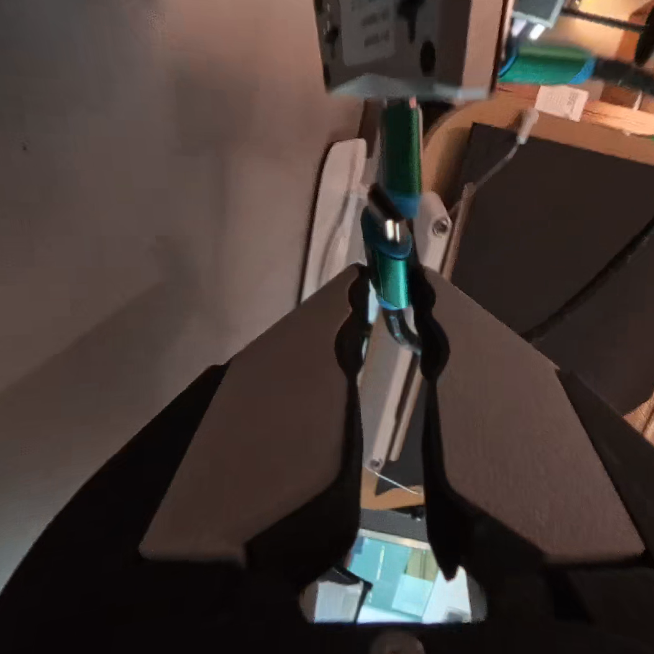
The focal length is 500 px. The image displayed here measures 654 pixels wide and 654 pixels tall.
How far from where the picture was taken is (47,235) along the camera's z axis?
13.0cm

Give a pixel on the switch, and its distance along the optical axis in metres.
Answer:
(409,13), 0.112 metres

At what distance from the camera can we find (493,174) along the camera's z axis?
0.988 feet

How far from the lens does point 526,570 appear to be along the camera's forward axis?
2.41 inches

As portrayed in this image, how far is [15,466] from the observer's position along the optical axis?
142 mm

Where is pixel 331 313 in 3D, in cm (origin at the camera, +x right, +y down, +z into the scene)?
(0.3, -0.3, 11.2)

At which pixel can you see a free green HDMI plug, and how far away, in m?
(394,271), 0.133 m

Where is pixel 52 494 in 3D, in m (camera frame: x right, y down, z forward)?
(-0.078, 0.049, 0.161)

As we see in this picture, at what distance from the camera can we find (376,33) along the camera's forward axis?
0.430 feet

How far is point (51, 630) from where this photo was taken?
0.061 metres

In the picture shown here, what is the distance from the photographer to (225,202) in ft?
0.727

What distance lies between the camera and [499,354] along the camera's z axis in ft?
0.313
